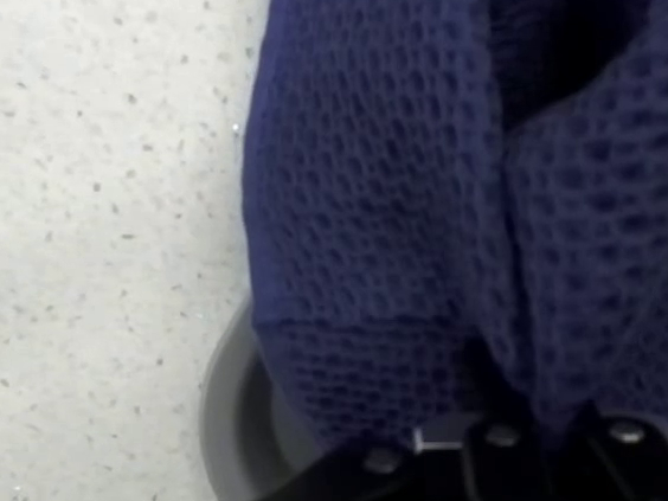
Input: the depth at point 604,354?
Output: The camera's distance to point 604,354 comes out to 0.137 metres.
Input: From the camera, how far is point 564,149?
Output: Relative to the camera, point 564,149 sits at a depth of 0.134 metres.
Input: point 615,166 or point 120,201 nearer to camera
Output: In this photo, of point 615,166 and point 120,201, the one closer to the camera is point 615,166.
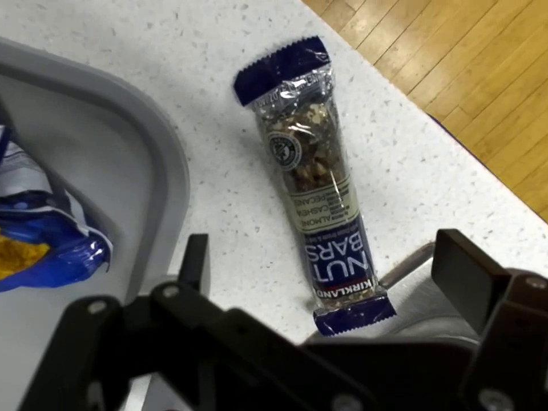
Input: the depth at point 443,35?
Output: The camera's distance to point 443,35 comes out to 0.994 metres.
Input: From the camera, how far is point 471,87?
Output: Relative to the camera, point 471,87 sits at a depth of 1.049 metres.
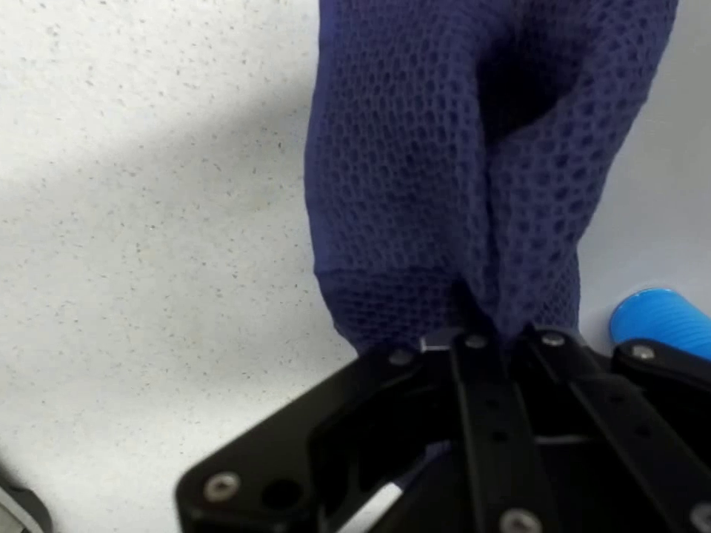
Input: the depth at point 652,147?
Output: The camera's distance to point 652,147 comes out to 0.328 metres.
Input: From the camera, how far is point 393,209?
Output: Relative to the camera, point 393,209 sits at a depth of 0.157 metres.
